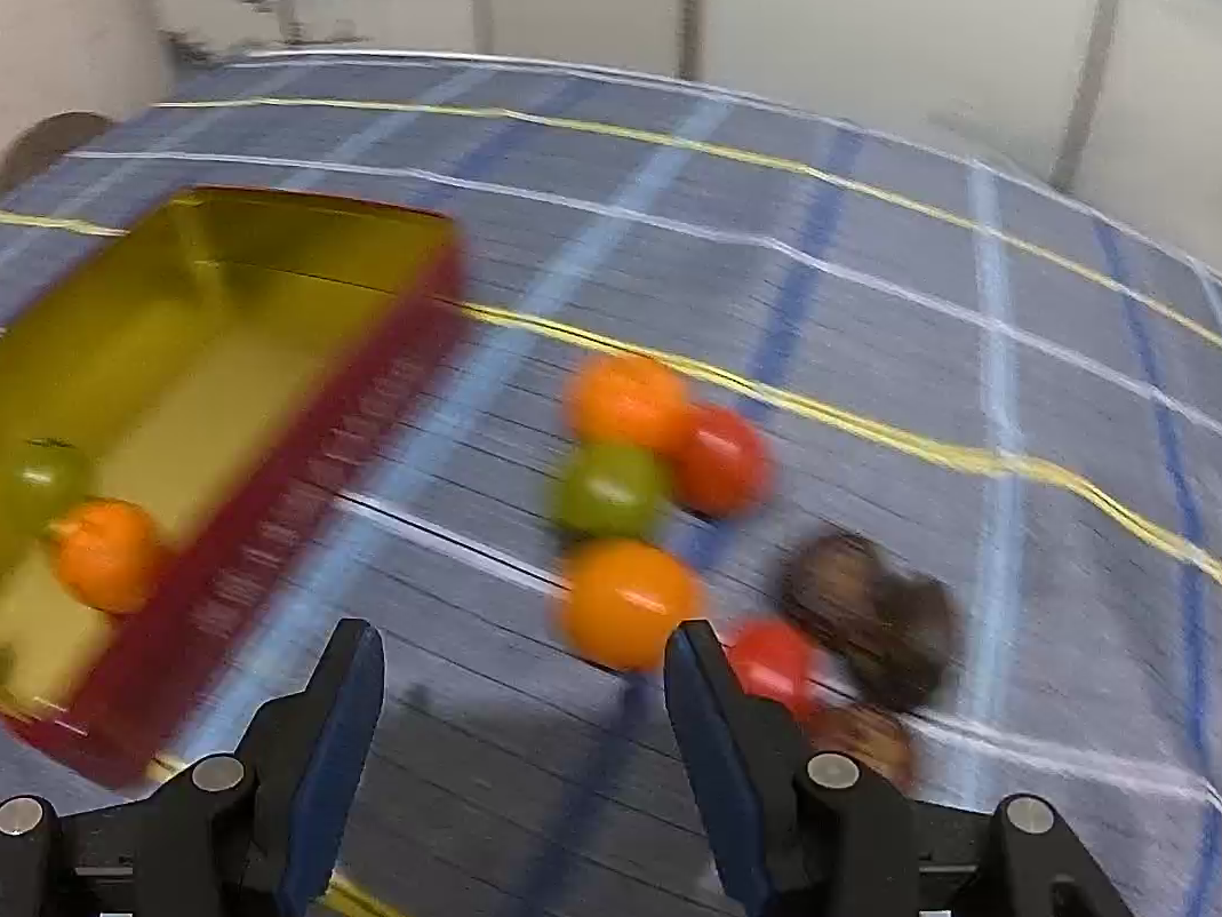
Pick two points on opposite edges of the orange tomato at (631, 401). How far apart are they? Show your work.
Physical size ≈ 4.0 cm
Edge pixels: (567, 390), (688, 411)
Size in pixels = √((688 − 567)² + (411 − 390)²) = 123 px
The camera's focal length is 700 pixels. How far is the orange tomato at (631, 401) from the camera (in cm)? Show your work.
Depth = focal length × physical size / size in pixels = 700 × 4.0 / 123 = 22.8 cm
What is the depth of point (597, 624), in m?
0.174
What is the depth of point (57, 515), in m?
0.215
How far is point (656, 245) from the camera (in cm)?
33.3
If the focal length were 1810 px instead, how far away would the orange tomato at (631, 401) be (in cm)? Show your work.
Depth = focal length × physical size / size in pixels = 1810 × 4.0 / 123 = 58.9 cm
